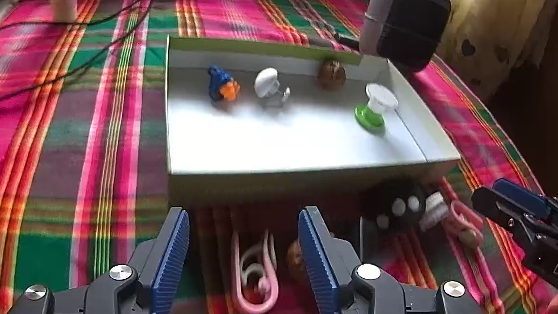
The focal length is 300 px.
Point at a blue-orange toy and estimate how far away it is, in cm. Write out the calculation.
Pixel: (223, 88)
Edges: (223, 70), (224, 100)
Size in pixels = √((224 - 223)² + (100 - 70)²) = 30 px
Actual size ≈ 2.5 cm
Depth = focal length · actual size / size in pixels = 300 · 2.5 / 30 = 25.0 cm
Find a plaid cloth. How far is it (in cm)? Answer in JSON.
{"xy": [48, 188], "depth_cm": 16.1}
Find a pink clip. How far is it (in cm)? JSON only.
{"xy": [268, 282], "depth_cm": 13.7}
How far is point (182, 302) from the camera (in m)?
0.137
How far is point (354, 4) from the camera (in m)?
0.562
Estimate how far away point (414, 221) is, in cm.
17.3
